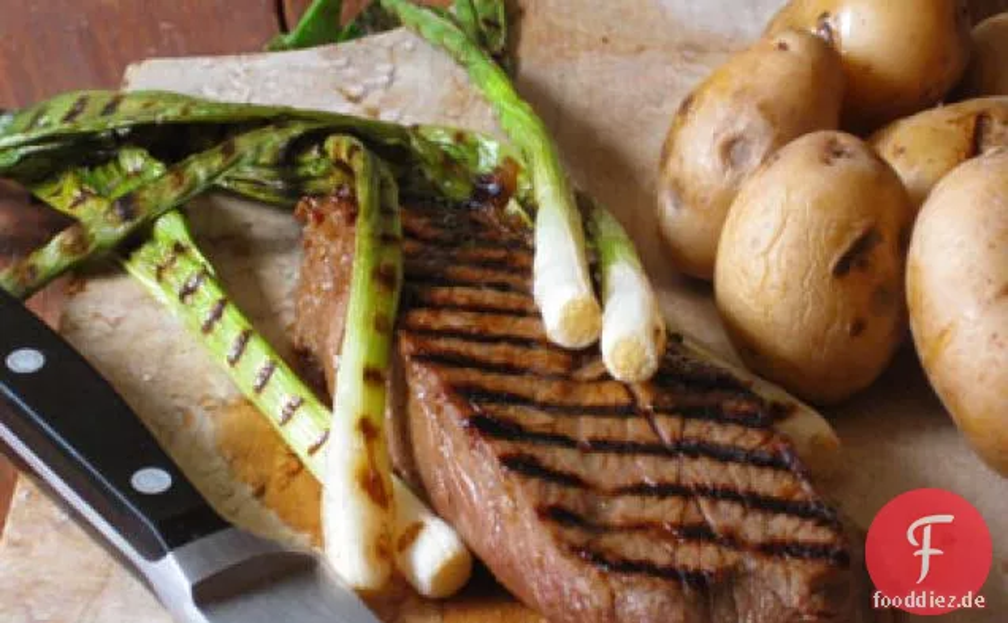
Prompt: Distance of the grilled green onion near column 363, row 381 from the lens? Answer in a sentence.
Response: Looking through the camera, the grilled green onion near column 363, row 381 is about 43.8 cm away.

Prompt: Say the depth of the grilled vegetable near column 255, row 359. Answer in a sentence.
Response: In camera coordinates, the grilled vegetable near column 255, row 359 has a depth of 47.0 cm.

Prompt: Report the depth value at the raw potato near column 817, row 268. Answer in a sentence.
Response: Seen from the camera, the raw potato near column 817, row 268 lies at a depth of 44.7 cm.

